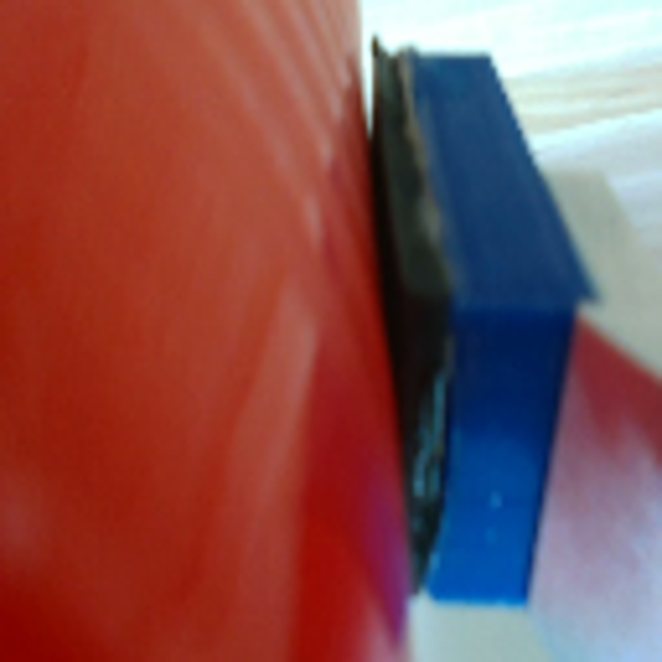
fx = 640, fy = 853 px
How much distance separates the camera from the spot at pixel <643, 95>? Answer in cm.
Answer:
The camera is 38.7 cm from the spot at pixel <643, 95>.
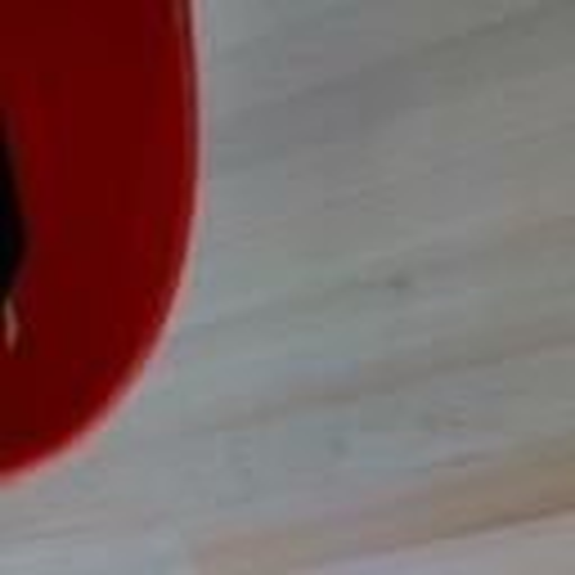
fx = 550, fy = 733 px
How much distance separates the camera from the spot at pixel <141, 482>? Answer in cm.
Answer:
The camera is 19.9 cm from the spot at pixel <141, 482>.
